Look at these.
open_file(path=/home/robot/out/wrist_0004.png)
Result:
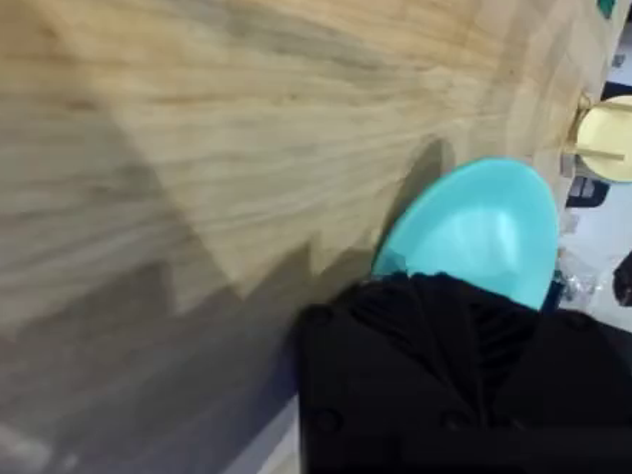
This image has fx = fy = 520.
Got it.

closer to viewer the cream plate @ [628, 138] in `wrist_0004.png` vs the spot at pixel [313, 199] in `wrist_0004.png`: The spot at pixel [313, 199] in `wrist_0004.png`.
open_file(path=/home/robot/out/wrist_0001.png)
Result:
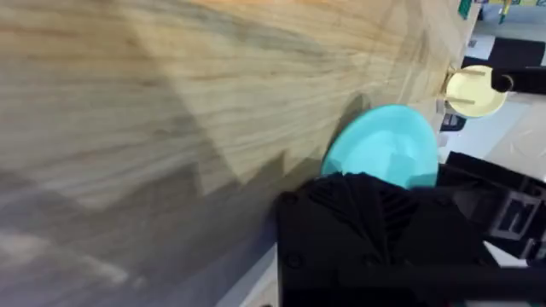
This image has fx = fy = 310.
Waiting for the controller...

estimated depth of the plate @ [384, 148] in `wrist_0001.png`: 20.7 cm.
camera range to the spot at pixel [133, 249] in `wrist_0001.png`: 8.9 cm.
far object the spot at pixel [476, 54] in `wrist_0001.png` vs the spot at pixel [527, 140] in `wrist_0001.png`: The spot at pixel [476, 54] in `wrist_0001.png`.
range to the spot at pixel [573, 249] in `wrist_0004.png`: 253.6 cm.
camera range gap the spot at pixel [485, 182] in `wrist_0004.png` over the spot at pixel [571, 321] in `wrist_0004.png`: 4.0 cm.
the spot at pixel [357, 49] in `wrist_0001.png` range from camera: 19.1 cm.
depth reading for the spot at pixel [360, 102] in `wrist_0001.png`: 22.7 cm.
